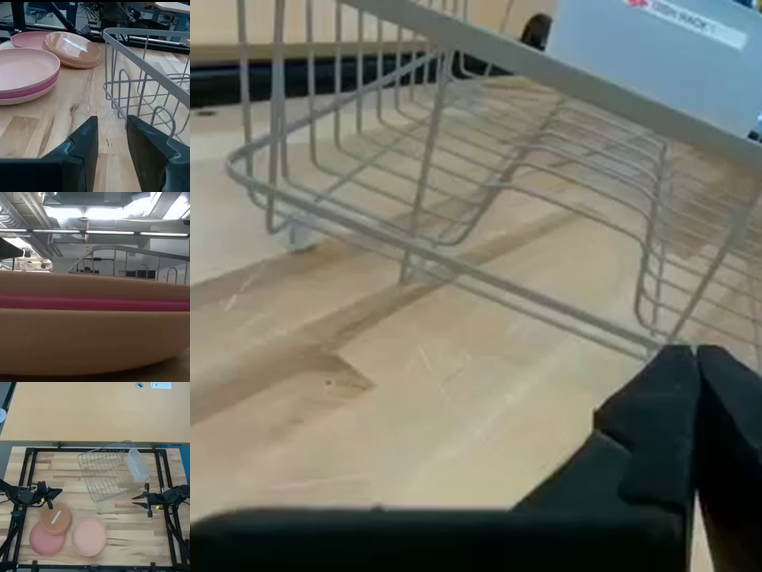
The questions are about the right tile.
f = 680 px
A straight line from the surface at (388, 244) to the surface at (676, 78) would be 24.1 cm long.
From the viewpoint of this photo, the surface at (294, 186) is 38.7 cm away.
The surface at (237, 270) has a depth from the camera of 32.2 cm.
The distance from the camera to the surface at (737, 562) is 7.3 cm.
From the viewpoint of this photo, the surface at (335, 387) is 28.0 cm away.
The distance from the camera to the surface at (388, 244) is 36.6 cm.
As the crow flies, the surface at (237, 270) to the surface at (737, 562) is 28.3 cm.
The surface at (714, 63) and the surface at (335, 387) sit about 33.9 cm from each other.
